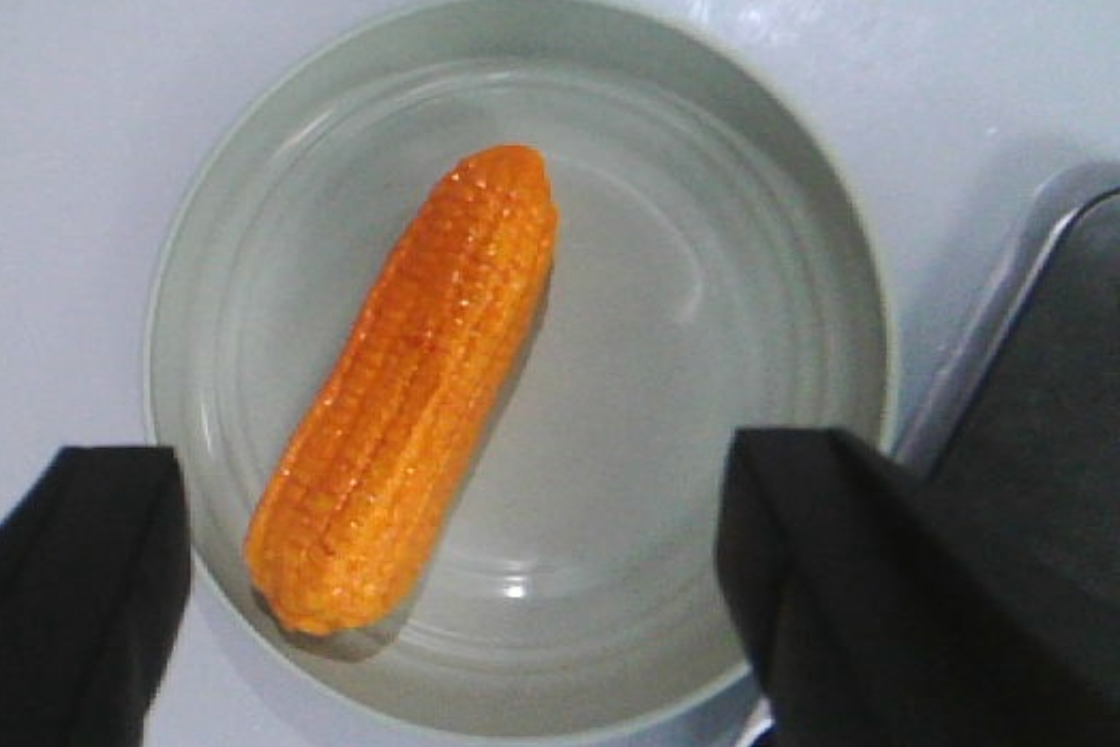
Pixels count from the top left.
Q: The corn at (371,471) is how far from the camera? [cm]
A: 25.5 centimeters.
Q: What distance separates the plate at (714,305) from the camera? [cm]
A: 28.7 centimeters.
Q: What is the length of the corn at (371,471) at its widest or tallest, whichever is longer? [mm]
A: 134 millimeters.
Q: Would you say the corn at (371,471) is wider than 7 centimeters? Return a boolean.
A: False
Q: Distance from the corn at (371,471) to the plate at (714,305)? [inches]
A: 4.1 inches.
